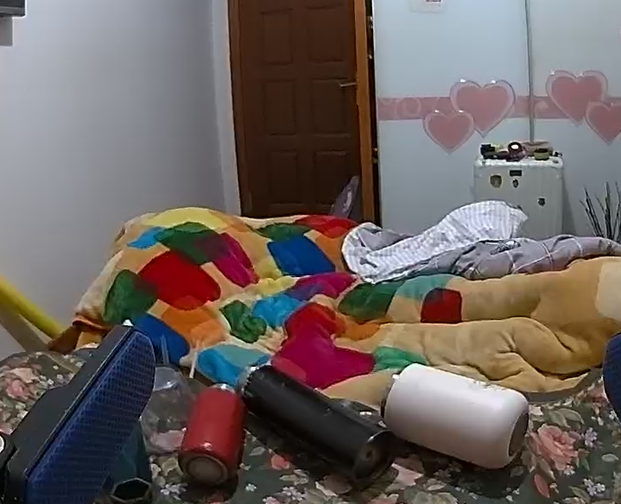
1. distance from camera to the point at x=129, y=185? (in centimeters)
I'd say 231 centimeters.
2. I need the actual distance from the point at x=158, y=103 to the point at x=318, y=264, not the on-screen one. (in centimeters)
I'd say 161 centimeters.
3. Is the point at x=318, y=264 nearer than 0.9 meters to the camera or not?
No.
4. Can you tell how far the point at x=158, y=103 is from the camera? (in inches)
99 inches from the camera.
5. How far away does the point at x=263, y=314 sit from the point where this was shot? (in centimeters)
Close to 111 centimeters.
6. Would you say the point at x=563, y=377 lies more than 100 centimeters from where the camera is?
No.
